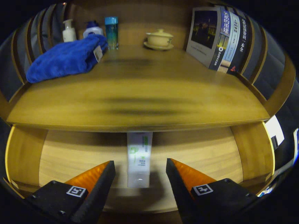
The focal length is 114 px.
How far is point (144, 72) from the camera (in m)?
0.19
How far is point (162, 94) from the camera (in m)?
0.15
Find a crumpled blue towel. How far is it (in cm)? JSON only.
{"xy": [66, 58], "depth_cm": 14.3}
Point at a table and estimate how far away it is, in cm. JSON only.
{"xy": [138, 102], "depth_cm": 13.6}
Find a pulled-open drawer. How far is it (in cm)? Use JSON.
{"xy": [71, 152], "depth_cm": 20.6}
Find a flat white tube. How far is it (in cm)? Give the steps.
Pixel: (140, 158)
Opposite edges: (127, 160), (150, 160)
Size in pixels = 150 - 127 = 23 px
Physical size: about 3.9 cm
Distance from the camera = focal length * physical size / size in pixels = 114 * 3.9 / 23 = 19.3 cm
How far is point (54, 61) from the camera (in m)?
0.14
